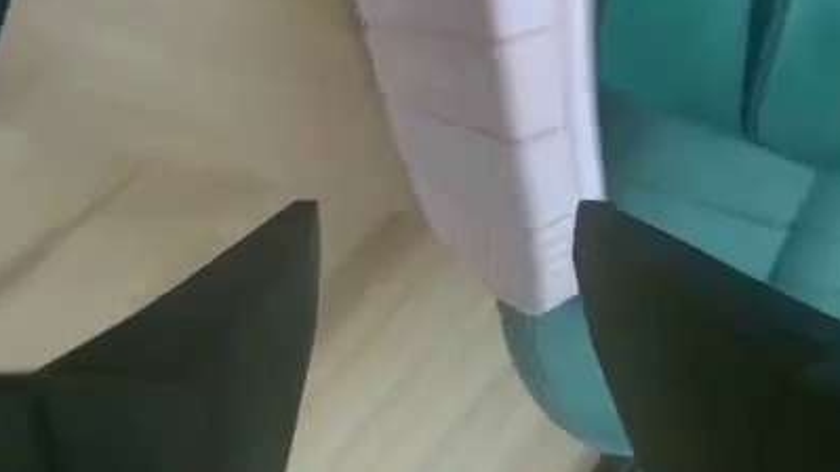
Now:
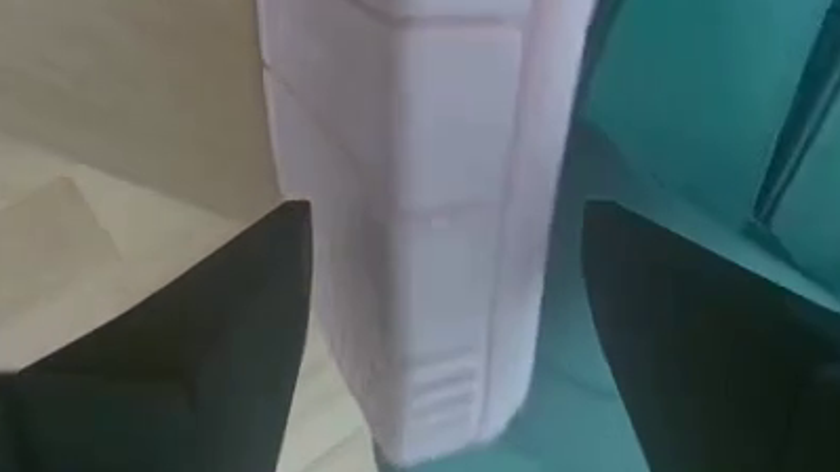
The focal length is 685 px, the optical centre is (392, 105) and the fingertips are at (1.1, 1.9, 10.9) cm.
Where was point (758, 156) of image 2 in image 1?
[733, 82]
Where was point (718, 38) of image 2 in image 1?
[678, 12]
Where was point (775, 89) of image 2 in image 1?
[730, 37]
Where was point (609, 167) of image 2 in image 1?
[627, 110]
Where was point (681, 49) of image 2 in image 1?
[653, 26]
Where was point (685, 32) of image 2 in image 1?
[653, 14]
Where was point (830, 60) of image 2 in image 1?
[768, 5]
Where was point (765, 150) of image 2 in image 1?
[736, 77]
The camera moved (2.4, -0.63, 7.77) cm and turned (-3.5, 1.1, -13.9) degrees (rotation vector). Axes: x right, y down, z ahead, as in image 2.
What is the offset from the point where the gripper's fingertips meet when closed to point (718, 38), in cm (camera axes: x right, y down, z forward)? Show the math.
In image 1: (678, 12)
Lens distortion: small
Corrected for the turn = (678, 12) rotated by (3.5, -1.1, 13.9) degrees = (684, 40)
Disparity in x = 684 - 718 = -34 px
Pixels from centre = 684 - 392 = 292 px
Depth = (focal length * move right - pixels from centre * move ahead) / disparity = (685 * 2.4 - 292 * 7.77) / (-34) = (1644 - 2268.84) / (-34) = -624.84 / (-34) = 18.4 cm
Right of the camera = (x - centre x) * depth / focal length = (718 - 392) * 18.4 / 685 = 8.8 cm
Down from the camera = (y - centre y) * depth / focal length = (38 - 105) * 18.4 / 685 = -1.8 cm
Offset = (right, down, depth) - fingertips = (8.8, -1.8, 18.4) - (1.1, 1.9, 10.9) = (7.7, -3.7, 7.5) cm
If I closed now, would that point be between the fingertips? no
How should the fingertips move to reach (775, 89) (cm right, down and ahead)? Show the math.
In image 1: (730, 37)
Lens distortion: small
Corrected for the turn = (730, 37) rotated by (3.5, -1.1, 13.9) degrees = (727, 77)
Disparity in x = 727 - 775 = -48 px
Pixels from centre = 727 - 392 = 335 px
Depth = (focal length * move right - pixels from centre * move ahead) / disparity = (685 * 2.4 - 335 * 7.77) / (-48) = (1644 - 2602.95) / (-48) = -958.95 / (-48) = 20.0 cm
Right of the camera = (x - centre x) * depth / focal length = (775 - 392) * 20.0 / 685 = 11.2 cm
Down from the camera = (y - centre y) * depth / focal length = (89 - 105) * 20.0 / 685 = -0.5 cm
Offset = (right, down, depth) - fingertips = (11.2, -0.5, 20.0) - (1.1, 1.9, 10.9) = (10.1, -2.4, 9.1) cm
If I closed now, would that point be between the fingertips? no
